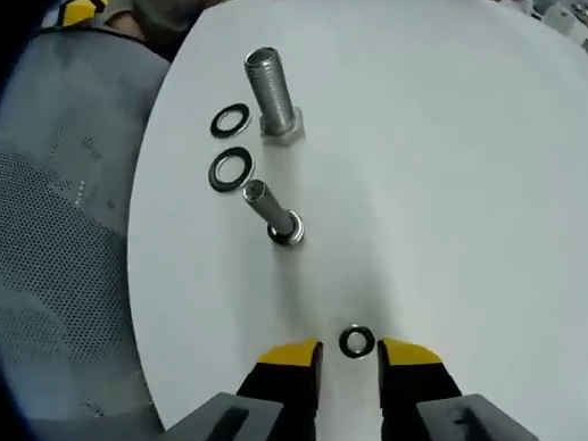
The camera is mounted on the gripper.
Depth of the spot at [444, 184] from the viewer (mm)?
approximately 132mm
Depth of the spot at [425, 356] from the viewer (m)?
approximately 0.073m
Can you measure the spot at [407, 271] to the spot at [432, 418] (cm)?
approximately 9.1cm
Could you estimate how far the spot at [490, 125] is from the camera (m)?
approximately 0.139m
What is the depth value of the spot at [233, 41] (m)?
approximately 0.237m
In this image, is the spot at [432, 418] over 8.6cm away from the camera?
no
